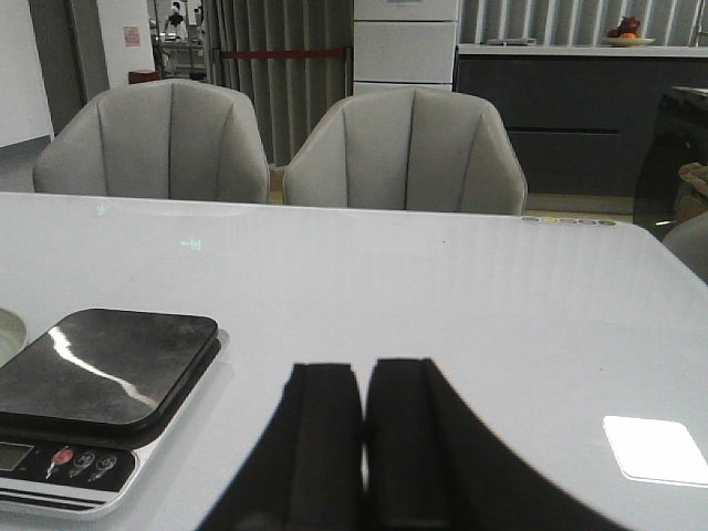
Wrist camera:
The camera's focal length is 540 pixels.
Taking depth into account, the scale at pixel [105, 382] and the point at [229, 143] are 829 mm apart.
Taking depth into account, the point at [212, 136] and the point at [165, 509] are 955 mm apart.
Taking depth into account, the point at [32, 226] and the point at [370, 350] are 586 mm apart.
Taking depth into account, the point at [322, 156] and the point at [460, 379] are 754 mm apart.
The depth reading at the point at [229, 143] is 1146 mm.
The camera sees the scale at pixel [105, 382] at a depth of 386 mm.
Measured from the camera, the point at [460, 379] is 455 mm away.
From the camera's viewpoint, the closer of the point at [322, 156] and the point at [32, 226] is the point at [32, 226].
